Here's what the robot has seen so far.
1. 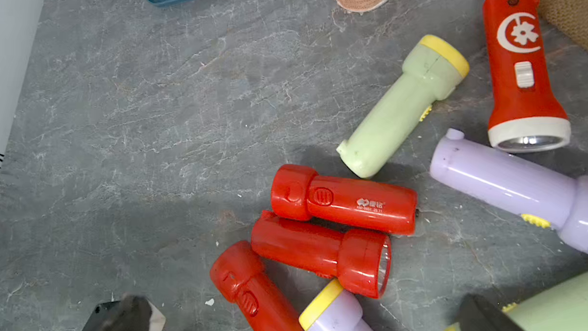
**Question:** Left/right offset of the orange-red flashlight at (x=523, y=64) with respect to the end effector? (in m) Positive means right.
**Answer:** 0.152

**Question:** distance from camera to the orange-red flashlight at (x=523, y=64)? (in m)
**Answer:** 0.230

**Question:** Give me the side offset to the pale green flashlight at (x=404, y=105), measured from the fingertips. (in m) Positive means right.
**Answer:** 0.077

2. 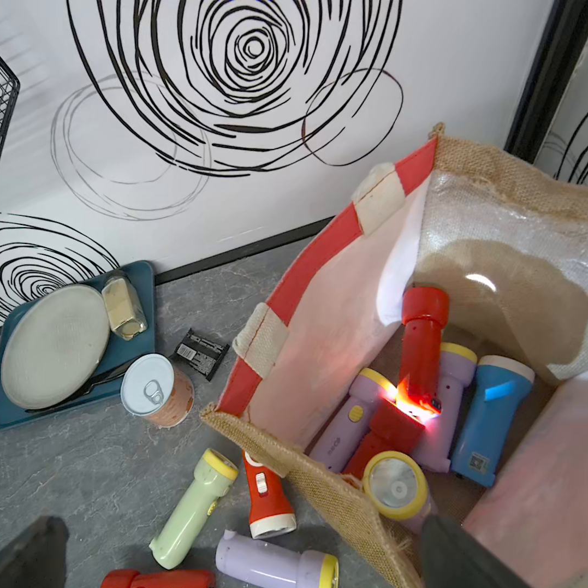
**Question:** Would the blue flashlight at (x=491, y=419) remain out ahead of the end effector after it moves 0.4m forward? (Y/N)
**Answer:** N

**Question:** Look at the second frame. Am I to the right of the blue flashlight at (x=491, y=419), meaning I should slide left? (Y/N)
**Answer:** N

